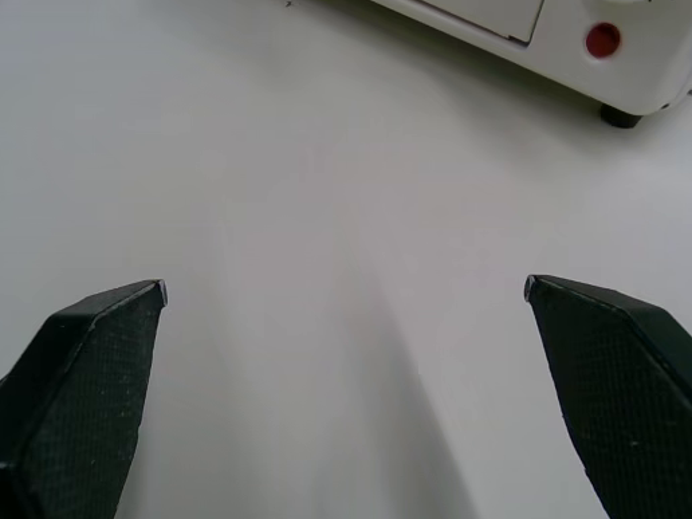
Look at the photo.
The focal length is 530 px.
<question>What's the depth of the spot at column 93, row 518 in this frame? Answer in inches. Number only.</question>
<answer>2.6</answer>
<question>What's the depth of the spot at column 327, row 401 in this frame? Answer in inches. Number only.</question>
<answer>5.6</answer>
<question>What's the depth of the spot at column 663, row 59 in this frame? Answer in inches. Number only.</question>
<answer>7.8</answer>
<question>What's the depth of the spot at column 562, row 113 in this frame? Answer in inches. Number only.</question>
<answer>9.5</answer>
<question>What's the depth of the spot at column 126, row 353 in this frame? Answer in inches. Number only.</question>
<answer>3.2</answer>
